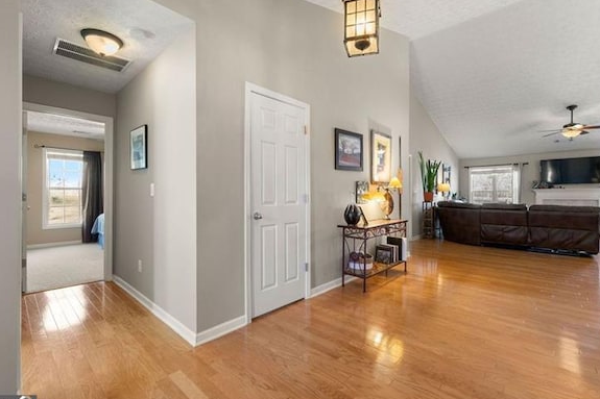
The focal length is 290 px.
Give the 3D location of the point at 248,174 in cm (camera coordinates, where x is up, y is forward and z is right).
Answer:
(22, 245, -44)

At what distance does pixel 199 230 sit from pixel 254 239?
1.73 feet

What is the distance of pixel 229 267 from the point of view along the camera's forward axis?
92.2 inches

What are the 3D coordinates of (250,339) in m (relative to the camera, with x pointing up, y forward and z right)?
(-1.07, 2.21, -0.37)

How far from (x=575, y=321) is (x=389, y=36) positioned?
402cm

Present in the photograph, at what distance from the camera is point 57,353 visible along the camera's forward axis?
6.71ft

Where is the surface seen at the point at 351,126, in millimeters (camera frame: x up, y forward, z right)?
(915, 3541, 643)

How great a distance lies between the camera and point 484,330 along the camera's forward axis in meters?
2.26

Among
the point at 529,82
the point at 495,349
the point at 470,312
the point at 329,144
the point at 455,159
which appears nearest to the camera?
the point at 495,349

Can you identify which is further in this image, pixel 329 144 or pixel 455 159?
pixel 455 159

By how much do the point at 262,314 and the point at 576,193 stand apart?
9435 mm

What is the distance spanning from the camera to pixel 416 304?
9.16 ft

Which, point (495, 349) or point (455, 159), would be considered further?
point (455, 159)

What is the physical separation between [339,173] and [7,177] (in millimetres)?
2746

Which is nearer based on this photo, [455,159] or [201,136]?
[201,136]

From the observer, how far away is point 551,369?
176 cm

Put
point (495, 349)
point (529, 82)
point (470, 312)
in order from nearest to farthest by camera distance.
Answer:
point (495, 349) < point (470, 312) < point (529, 82)

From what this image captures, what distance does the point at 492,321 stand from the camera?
2419mm

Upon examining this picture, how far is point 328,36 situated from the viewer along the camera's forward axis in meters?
3.22

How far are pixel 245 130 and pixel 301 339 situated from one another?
1725mm

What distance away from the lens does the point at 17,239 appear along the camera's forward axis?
139 centimetres

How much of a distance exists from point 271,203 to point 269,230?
0.25 metres

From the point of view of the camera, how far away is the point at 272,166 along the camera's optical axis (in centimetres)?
267
